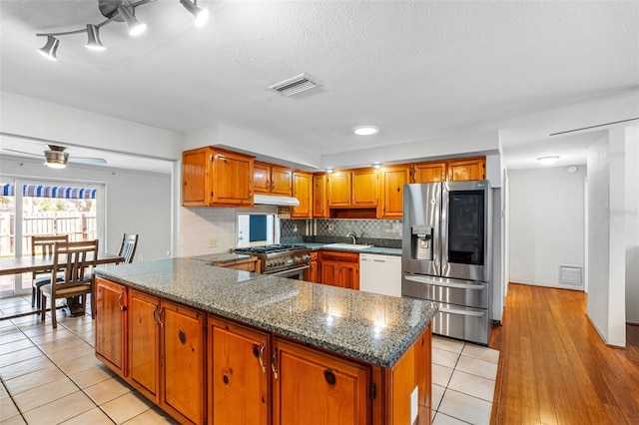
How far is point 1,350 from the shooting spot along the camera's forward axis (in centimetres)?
289

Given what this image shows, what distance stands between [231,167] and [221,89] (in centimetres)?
130

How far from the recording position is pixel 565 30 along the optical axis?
156 centimetres

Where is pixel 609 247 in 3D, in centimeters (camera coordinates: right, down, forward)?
(305, 37, 309)

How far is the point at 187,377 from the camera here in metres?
1.72

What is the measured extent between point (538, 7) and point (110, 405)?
3.49 meters

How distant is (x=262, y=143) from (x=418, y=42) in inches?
93.3

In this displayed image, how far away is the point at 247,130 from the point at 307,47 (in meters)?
1.84

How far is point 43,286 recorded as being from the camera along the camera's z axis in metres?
3.70

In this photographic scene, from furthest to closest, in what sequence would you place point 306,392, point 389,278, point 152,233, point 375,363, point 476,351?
1. point 152,233
2. point 389,278
3. point 476,351
4. point 306,392
5. point 375,363

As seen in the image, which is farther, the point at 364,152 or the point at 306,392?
the point at 364,152

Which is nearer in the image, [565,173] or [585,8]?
[585,8]

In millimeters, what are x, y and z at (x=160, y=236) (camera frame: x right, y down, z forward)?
(-3691, 567, 6809)

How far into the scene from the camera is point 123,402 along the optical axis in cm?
209

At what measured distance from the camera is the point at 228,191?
11.4 feet

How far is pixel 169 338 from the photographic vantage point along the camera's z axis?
183 centimetres

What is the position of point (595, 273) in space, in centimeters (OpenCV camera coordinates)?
(336, 75, 357)

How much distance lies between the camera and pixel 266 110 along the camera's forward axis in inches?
108

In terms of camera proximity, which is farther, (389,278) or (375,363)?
(389,278)

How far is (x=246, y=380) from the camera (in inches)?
56.9

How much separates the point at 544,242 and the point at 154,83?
6777 mm

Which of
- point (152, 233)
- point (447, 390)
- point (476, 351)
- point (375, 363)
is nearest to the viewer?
point (375, 363)

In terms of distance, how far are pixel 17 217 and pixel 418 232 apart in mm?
6252
